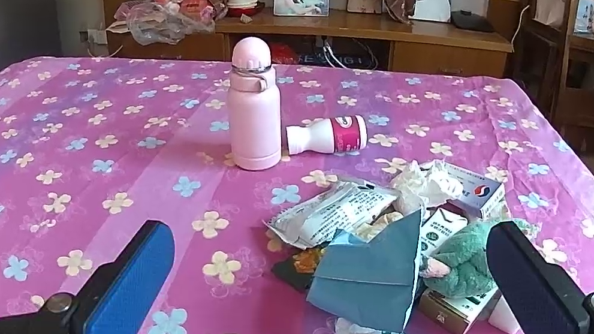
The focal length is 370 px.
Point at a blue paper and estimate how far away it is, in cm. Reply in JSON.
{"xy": [366, 284], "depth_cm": 24.2}
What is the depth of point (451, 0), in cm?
170.4
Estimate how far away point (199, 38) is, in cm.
148.7
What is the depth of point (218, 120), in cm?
60.0
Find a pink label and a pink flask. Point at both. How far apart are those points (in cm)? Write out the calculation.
Pink label: pixel (346, 130), depth ~ 50.2 cm
Pink flask: pixel (253, 98), depth ~ 43.3 cm
Difference in the image plane ~ 12.1 cm
Depth difference = 50.2 - 43.3 = 6.9 cm
Total distance = sqrt(difference in the image plane**2 + depth difference**2) = sqrt(12.1**2 + 6.9**2) = 13.9 cm
